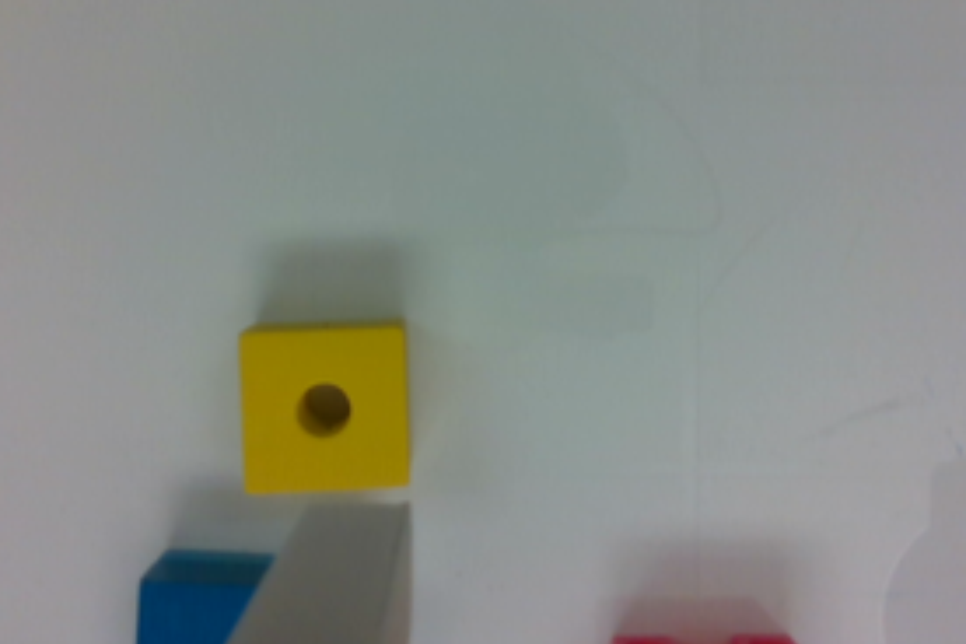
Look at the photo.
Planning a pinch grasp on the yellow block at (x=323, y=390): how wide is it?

about 4.9 cm

